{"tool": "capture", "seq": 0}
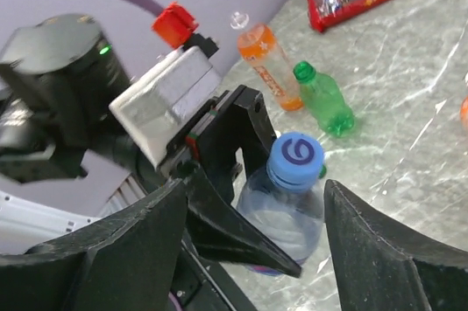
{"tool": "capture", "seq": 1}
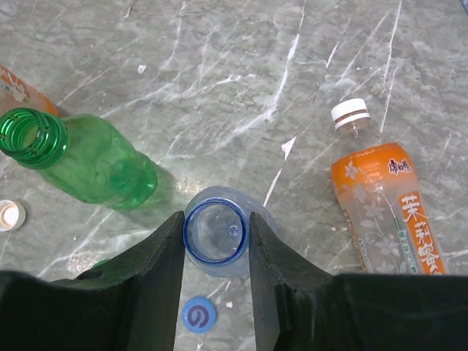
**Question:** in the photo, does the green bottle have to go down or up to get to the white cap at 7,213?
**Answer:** down

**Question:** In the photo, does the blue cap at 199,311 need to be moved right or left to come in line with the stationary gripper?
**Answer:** right

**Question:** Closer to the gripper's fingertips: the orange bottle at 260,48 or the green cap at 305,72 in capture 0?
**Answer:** green cap

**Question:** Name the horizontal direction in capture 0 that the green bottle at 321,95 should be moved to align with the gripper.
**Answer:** left

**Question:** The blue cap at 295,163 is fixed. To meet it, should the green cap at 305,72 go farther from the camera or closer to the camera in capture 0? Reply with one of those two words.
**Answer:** closer

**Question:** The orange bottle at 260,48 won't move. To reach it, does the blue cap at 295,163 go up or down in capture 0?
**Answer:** up

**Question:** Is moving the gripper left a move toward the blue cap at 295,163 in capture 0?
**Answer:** no

